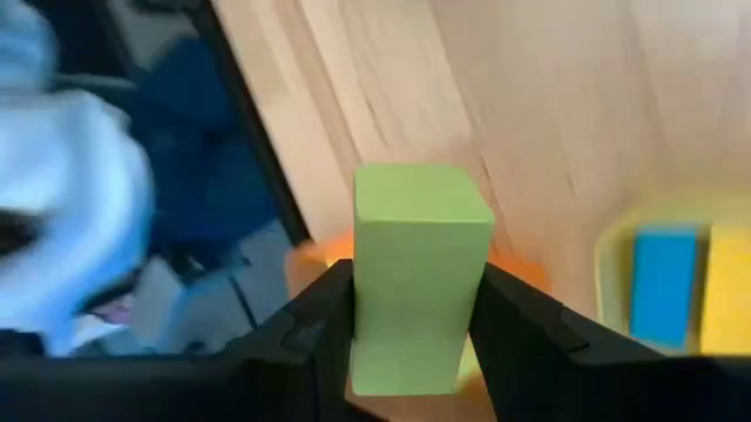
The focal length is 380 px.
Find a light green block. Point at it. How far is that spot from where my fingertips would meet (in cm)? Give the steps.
Where the fingertips would meet: pixel (410, 273), depth ≈ 10.9 cm
Light green block: pixel (419, 276), depth ≈ 8.6 cm
Ahead = object depth − fingertip depth = 8.6 − 10.9 = -2.3 cm
Right of the fingertips ≈ 0.0 cm
Down from the fingertips ≈ -0.3 cm
Distance = √(ahead² + right² + down²) = √((-2.3)² + 0.0² + (-0.3)²) = 2.3 cm
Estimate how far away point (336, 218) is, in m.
0.34
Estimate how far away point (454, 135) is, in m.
0.25
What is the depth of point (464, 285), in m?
0.09
